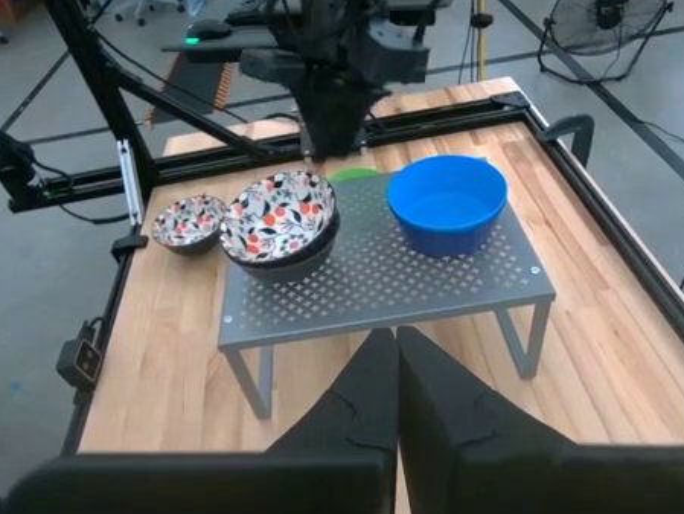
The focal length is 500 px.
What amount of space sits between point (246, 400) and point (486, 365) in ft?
0.951

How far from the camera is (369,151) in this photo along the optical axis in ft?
3.070

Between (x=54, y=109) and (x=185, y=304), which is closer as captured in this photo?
(x=185, y=304)

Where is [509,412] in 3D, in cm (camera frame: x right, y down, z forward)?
(2.3, 2.2, 6.8)

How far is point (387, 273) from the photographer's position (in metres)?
0.499

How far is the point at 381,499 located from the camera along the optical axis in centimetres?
3.6

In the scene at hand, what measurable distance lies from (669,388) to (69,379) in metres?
0.699

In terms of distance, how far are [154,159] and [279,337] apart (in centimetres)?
65.7

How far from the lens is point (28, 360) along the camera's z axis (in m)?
1.764

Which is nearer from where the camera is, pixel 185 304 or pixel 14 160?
pixel 185 304

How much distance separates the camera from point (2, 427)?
61.94 inches

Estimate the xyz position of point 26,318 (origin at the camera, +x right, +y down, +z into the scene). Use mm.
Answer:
(-1229, 238, 1925)

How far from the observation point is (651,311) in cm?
59.7

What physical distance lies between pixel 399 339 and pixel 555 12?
3.023 meters

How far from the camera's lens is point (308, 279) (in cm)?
50.6

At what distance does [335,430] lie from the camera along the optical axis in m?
0.062

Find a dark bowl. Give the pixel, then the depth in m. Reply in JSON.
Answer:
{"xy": [296, 249], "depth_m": 0.454}

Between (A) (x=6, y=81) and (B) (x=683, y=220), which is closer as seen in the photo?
(B) (x=683, y=220)
